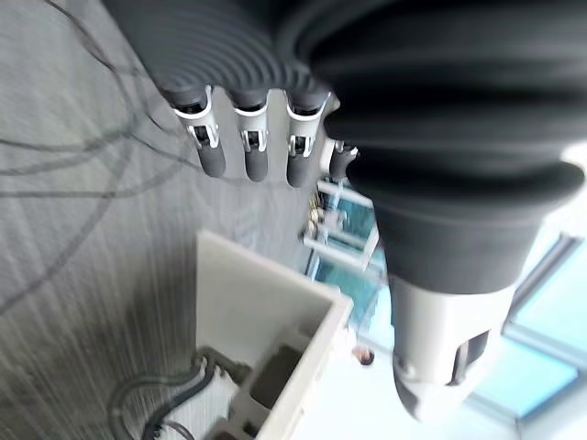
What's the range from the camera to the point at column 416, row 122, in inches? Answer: 1.7in.
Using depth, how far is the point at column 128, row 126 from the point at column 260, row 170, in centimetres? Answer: 80.0cm.
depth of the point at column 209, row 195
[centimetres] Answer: 124.3cm.
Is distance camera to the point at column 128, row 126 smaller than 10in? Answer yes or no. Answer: No.
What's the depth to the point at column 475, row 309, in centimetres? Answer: 5.7cm.
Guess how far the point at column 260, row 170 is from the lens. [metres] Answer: 0.187m.
